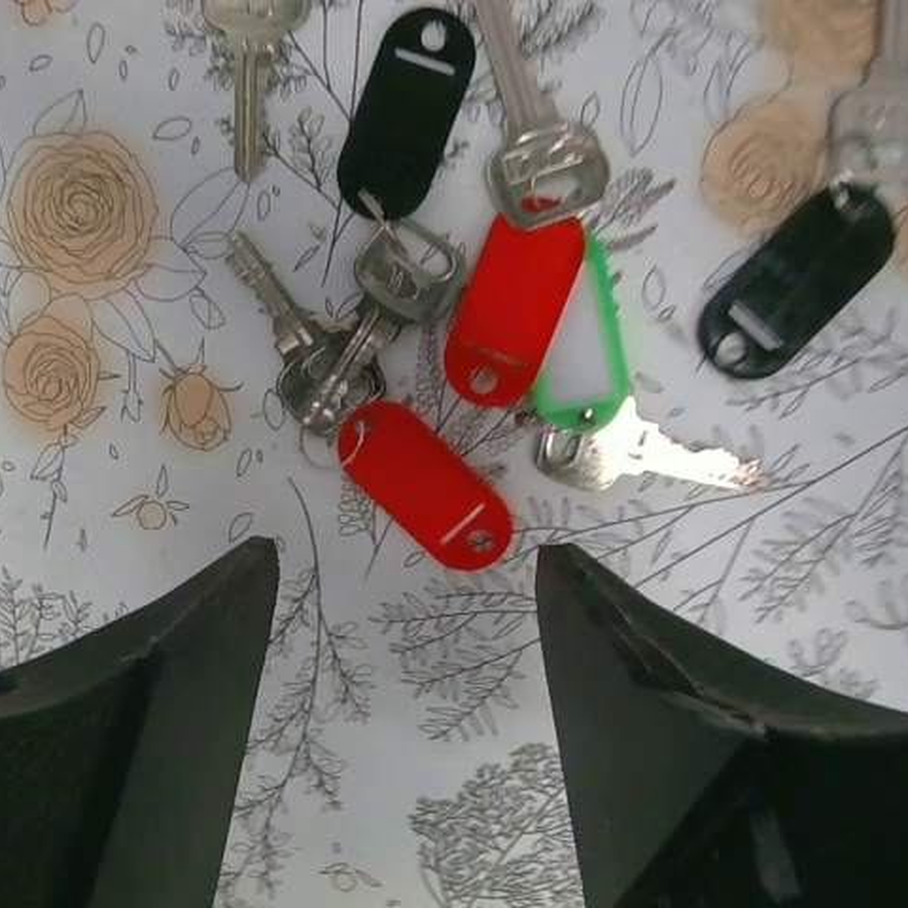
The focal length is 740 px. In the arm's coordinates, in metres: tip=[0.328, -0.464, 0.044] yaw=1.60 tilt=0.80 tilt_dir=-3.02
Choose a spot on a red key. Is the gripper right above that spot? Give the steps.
Red key: pixel (392, 454)
Where the gripper would land: (415, 532)
Gap right in the picture ≈ -0.004 m
Gap up in the picture ≈ 0.019 m
Picture right, in the arm's axes = (cos(yaw), sin(yaw)) = (cos(1.60), sin(1.60)) = (-0.029, 1.000)
Picture up, in the arm's axes = (-sin(yaw), cos(yaw)) = (-1.000, -0.029)
Move = gap right × picture right + gap up × picture up = -0.004 × (-0.029, 1.000) + 0.019 × (-1.000, -0.029) = (-0.019, -0.005) m
New position = tip + move = (0.328, -0.464) + (-0.019, -0.005) = (0.309, -0.469) m
Length of the move = √((-0.019)² + (-0.005)²) = 0.01965 m
Lined up (within 0.02 m)? 0.01965 < 0.02, so yes
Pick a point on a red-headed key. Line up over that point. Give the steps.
Red-headed key: pixel (526, 269)
Where the gripper would land: (415, 532)
Gap right in the picture ≈ 0.026 m
Gap up in the picture ≈ 0.060 m
Picture right, in the arm's axes = (cos(yaw), sin(yaw)) = (cos(1.60), sin(1.60)) = (-0.029, 1.000)
Picture up, in the arm's axes = (-sin(yaw), cos(yaw)) = (-1.000, -0.029)
Move = gap right × picture right + gap up × picture up = 0.026 × (-0.029, 1.000) + 0.060 × (-1.000, -0.029) = (-0.061, 0.024) m
New position = tip + move = (0.328, -0.464) + (-0.061, 0.024) = (0.267, -0.440) m
Length of the move = √((-0.061)² + 0.024²) = 0.066 m
Lined up before moving (within 0.02 m)? 0.066 ≥ 0.02, so no
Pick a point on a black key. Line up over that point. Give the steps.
Black key: pixel (835, 244)
Where the gripper would land: (415, 532)
Gap right in the picture ≈ 0.092 m
Gap up in the picture ≈ 0.065 m
Picture right, in the arm's axes = (cos(yaw), sin(yaw)) = (cos(1.60), sin(1.60)) = (-0.029, 1.000)
Picture up, in the arm's axes = (-sin(yaw), cos(yaw)) = (-1.000, -0.029)
Move = gap right × picture right + gap up × picture up = 0.092 × (-0.029, 1.000) + 0.065 × (-1.000, -0.029) = (-0.068, 0.090) m
New position = tip + move = (0.328, -0.464) + (-0.068, 0.090) = (0.260, -0.374) m
Length of the move = √((-0.068)² + 0.090²) = 0.113 m
Lined up before moving (within 0.02 m)? 0.113 ≥ 0.02, so no
